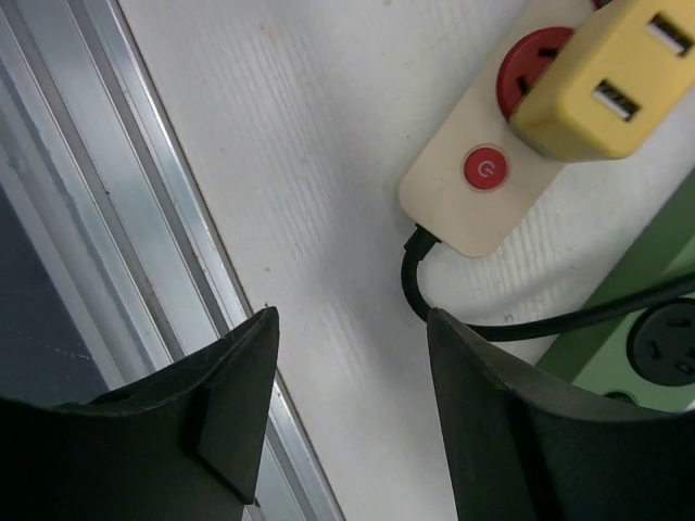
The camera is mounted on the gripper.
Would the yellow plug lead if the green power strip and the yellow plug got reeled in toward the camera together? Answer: yes
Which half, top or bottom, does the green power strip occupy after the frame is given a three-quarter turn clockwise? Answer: top
